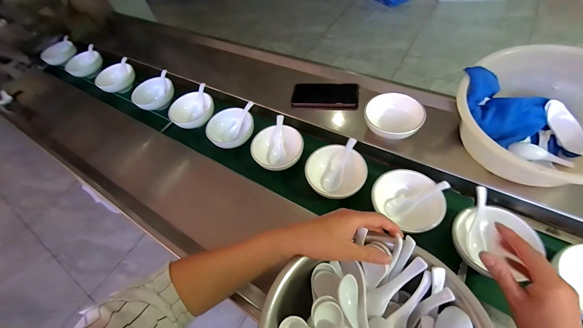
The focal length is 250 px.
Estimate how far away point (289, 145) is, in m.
0.54
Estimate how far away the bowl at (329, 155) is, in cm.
50.8
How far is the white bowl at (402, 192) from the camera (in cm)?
45.8
